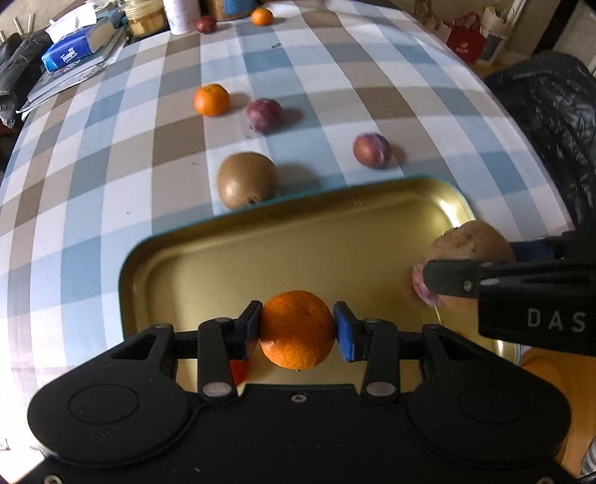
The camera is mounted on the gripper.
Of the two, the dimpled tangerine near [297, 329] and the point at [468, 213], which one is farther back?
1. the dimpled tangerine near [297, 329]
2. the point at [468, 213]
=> 2.
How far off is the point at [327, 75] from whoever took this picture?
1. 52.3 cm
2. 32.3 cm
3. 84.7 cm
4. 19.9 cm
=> 2.
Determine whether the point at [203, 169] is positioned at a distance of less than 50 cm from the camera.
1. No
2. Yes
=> 2.
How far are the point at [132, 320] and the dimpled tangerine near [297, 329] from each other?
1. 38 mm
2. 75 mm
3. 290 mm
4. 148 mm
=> 4.
